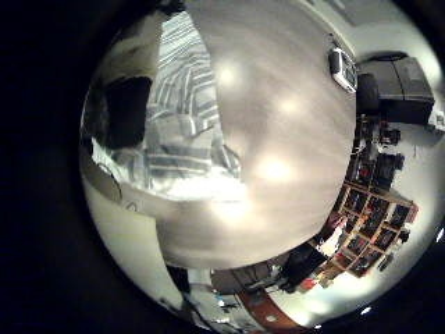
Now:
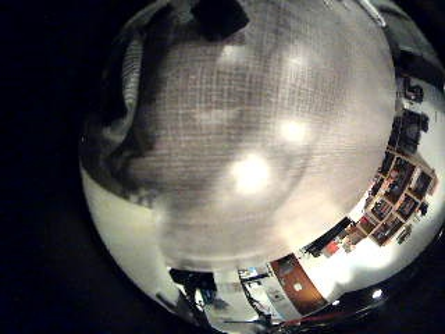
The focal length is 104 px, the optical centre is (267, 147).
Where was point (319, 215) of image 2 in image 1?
[276, 218]
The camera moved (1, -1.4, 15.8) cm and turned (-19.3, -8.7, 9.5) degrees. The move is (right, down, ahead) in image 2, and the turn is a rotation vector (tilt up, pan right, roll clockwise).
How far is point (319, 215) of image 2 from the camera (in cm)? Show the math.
Match in image 1: (276, 218)
Lens distortion: too large to triangulate
Depth ≈ 13.8 cm
